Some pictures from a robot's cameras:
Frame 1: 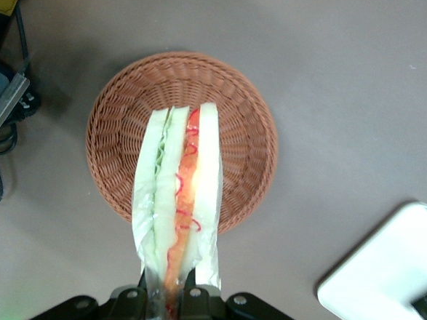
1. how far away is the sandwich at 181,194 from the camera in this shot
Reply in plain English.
Maybe 14.7 centimeters.
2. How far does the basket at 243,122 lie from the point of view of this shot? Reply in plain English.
It's about 45.2 centimeters away.
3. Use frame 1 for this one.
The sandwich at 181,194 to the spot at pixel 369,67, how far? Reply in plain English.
Estimated: 42.4 centimeters.
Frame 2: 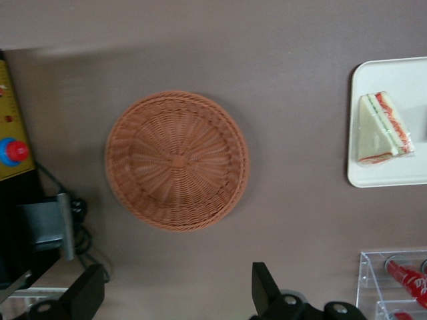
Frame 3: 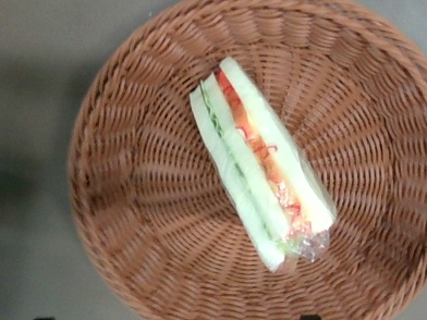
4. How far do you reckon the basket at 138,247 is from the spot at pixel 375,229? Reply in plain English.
~20.2 centimeters
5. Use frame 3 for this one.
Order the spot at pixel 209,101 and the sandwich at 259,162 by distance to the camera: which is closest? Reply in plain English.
Looks like the sandwich at 259,162.
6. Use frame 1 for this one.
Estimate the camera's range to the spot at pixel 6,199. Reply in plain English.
52.3 centimeters or so.
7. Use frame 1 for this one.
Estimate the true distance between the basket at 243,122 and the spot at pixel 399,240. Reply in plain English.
It's about 36.0 centimeters.
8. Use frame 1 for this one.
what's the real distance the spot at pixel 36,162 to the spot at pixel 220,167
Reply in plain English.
Best guess: 46.6 centimeters.
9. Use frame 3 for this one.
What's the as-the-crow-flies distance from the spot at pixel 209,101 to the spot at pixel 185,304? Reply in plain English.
Estimated: 17.7 centimeters.
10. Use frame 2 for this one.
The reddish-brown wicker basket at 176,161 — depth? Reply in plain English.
The depth is 56.5 centimeters.
